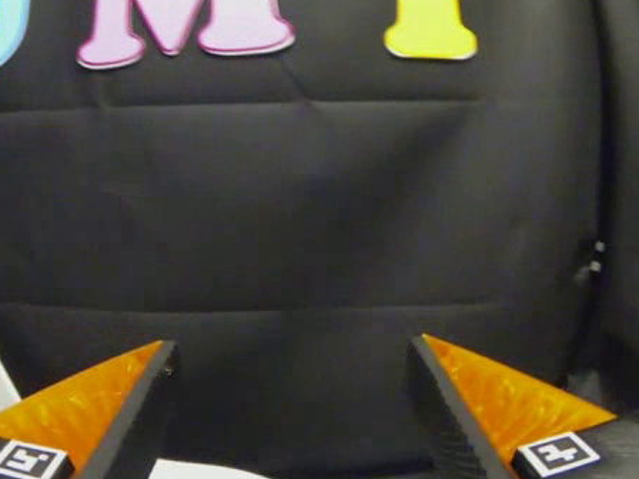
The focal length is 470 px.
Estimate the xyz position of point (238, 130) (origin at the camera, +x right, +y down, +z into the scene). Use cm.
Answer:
(-11.1, -17.1, 62.0)

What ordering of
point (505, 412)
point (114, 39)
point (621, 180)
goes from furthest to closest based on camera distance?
point (621, 180) → point (114, 39) → point (505, 412)

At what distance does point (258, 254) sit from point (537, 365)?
54.7 centimetres

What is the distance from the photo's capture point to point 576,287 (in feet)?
2.401

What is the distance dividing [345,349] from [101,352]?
0.376m

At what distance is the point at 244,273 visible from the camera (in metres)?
0.656

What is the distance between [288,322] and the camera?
2.213 ft

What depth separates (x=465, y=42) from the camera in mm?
627

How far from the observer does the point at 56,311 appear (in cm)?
64.9

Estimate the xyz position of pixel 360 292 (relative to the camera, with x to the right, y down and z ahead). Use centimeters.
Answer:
(5.9, 9.0, 67.4)

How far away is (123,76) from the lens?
1.948ft

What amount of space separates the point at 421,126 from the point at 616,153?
1.223 feet

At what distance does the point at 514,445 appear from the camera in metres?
0.092

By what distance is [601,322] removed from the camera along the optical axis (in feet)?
2.453

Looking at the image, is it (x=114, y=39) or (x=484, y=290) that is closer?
(x=114, y=39)

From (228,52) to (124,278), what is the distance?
1.341 feet

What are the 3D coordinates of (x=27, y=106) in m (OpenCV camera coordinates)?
(-0.450, -0.217, 0.591)

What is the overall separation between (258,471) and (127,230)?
0.524 metres

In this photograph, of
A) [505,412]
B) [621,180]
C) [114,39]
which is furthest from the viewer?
[621,180]

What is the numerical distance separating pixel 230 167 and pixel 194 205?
0.080 metres

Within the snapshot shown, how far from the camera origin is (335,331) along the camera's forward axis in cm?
68.2

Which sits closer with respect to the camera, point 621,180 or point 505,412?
point 505,412
